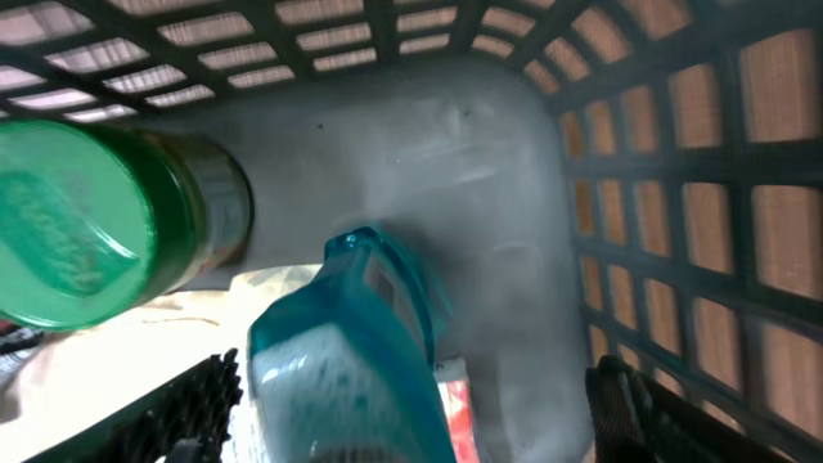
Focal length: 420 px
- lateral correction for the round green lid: Left.
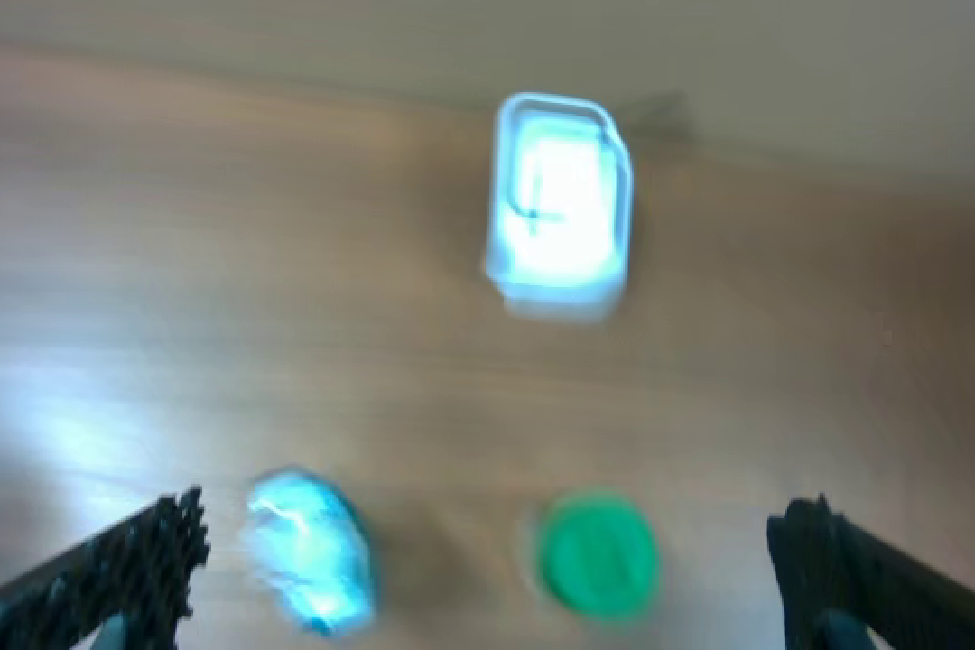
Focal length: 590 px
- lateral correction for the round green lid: Right.
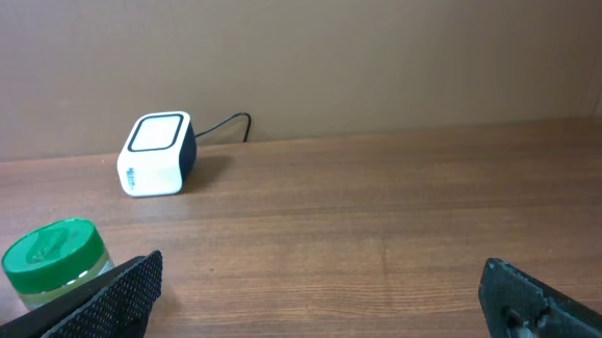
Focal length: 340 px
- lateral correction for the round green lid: Left.
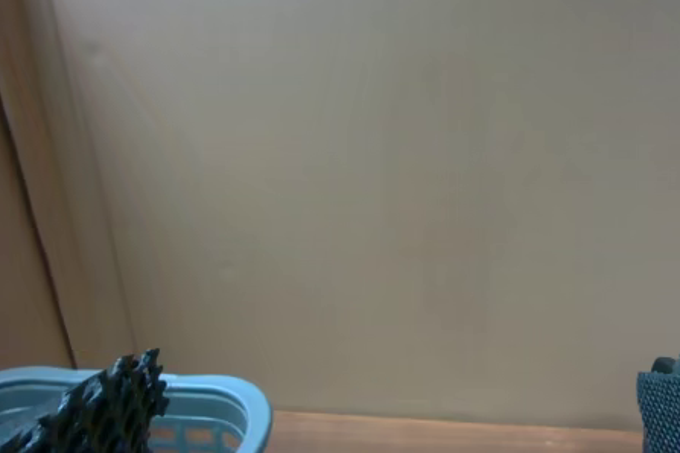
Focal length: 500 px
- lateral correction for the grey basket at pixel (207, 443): Left.
